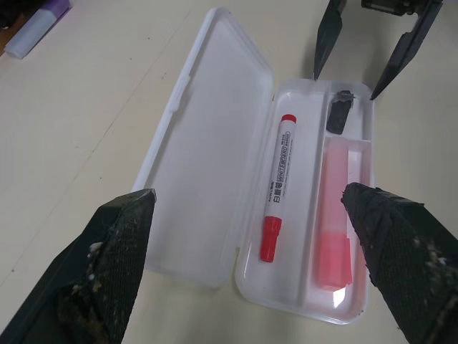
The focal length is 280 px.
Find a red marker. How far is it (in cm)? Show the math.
Location: (283, 146)
Edges: (269, 186), (286, 189)
Size in pixels = sqrt((286 - 269)**2 + (189 - 186)**2) = 17 px
Physical size ~ 1.3 cm
Depth = focal length * physical size / size in pixels = 280 * 1.3 / 17 = 21.4 cm
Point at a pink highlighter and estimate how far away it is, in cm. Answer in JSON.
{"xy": [334, 261], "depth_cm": 18.5}
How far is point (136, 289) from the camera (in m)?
0.08
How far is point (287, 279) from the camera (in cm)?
19.7
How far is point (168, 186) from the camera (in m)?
0.16
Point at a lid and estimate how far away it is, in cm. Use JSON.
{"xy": [201, 165], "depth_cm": 18.4}
